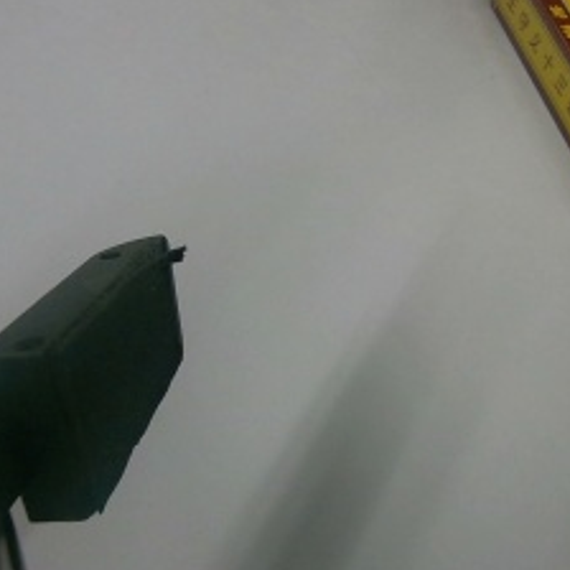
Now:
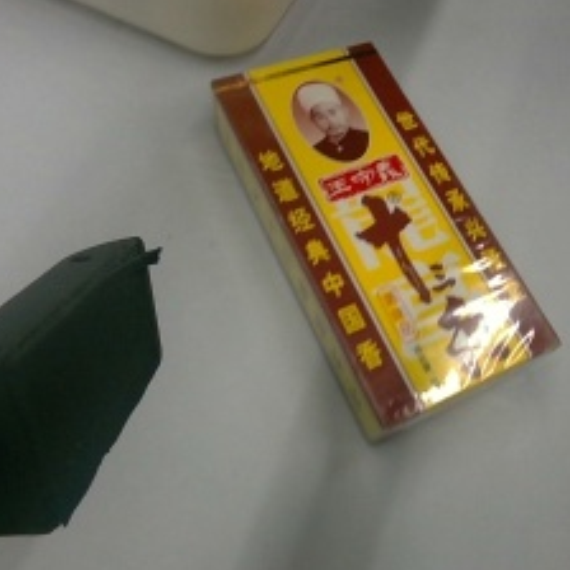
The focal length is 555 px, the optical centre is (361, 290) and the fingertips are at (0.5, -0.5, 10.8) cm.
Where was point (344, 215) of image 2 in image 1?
out of view
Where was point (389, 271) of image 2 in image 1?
out of view
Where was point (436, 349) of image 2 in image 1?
out of view
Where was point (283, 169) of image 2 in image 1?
[567, 18]
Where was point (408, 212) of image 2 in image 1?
out of view
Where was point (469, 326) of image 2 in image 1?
out of view
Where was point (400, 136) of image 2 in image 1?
out of view
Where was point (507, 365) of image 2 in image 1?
out of view
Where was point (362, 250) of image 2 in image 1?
out of view
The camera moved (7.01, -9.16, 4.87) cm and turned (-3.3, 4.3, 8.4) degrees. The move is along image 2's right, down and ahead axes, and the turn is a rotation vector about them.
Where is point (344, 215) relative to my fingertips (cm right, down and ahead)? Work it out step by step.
Same point in image 1: out of view, so can't triangulate
Depth ≈ 16.1 cm
Right of the camera = (x - centre x) × depth / focal length = (344 - 361) × 16.1 / 555 = -0.5 cm
Down from the camera = (y - centre y) × depth / focal length = (215 - 290) × 16.1 / 555 = -2.2 cm
Offset = (right, down, depth) - fingertips = (-0.5, -2.2, 16.1) - (0.5, -0.5, 10.8) = (-1.0, -1.7, 5.3) cm
Is that point where the fingertips would close? no
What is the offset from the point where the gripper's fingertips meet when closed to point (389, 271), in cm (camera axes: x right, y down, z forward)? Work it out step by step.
Same point in image 1: out of view, so can't triangulate
Depth ≈ 15.6 cm
Right of the camera = (x - centre x) × depth / focal length = (389 - 361) × 15.6 / 555 = 0.8 cm
Down from the camera = (y - centre y) × depth / focal length = (271 - 290) × 15.6 / 555 = -0.5 cm
Offset = (right, down, depth) - fingertips = (0.8, -0.5, 15.6) - (0.5, -0.5, 10.8) = (0.3, 0.0, 4.8) cm
Is that point where the fingertips would close? no
